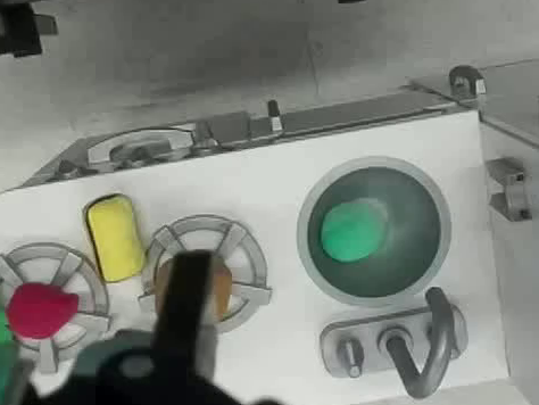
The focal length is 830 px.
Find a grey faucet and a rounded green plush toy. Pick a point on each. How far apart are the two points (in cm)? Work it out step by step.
Grey faucet: at (419, 380), depth ≈ 79.6 cm
Rounded green plush toy: at (354, 224), depth ≈ 88.3 cm
Offset in the image plane ≈ 15.6 cm
Depth offset = 88.3 − 79.6 = 8.7 cm
Straight-line distance = √(offset in the image plane² + depth offset²) = √(15.6² + 8.7²) = 17.9 cm
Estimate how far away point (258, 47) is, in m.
1.307
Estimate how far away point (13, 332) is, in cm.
86.9
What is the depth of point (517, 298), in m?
0.831
